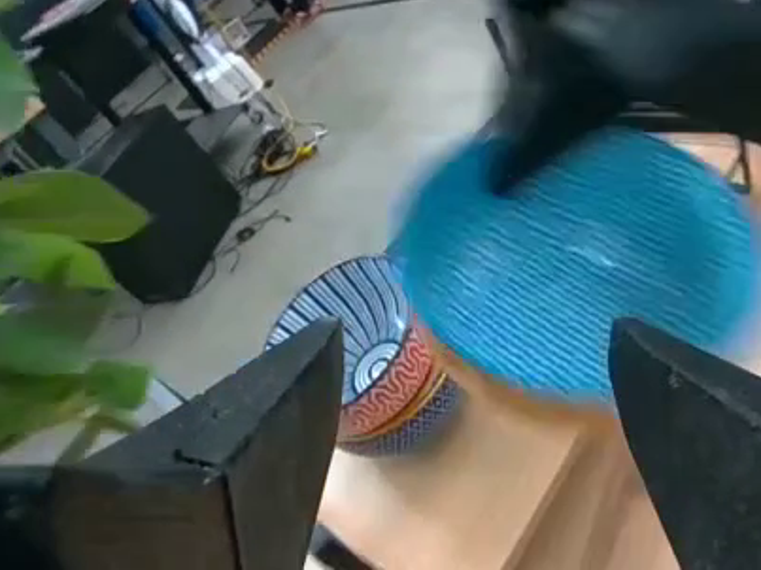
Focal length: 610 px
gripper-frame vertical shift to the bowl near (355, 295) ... 0.13 metres down.
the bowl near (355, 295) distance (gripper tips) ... 0.33 metres.
